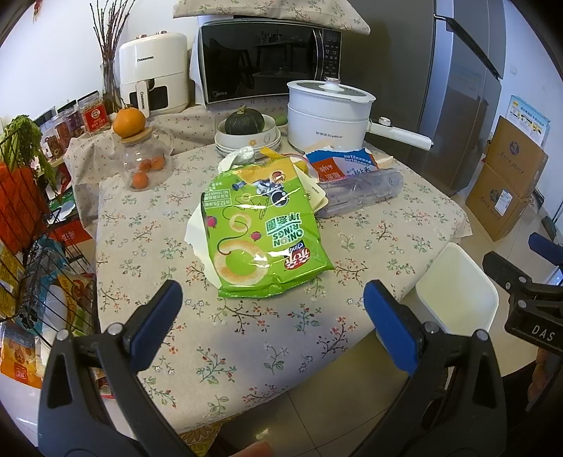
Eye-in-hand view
the spot at (212, 59) vs the spot at (333, 261) depth delta	128 mm
farther from viewpoint the spot at (399, 314) vs the spot at (417, 181)	The spot at (417, 181)
the spot at (117, 67) z distance from camera	453 mm
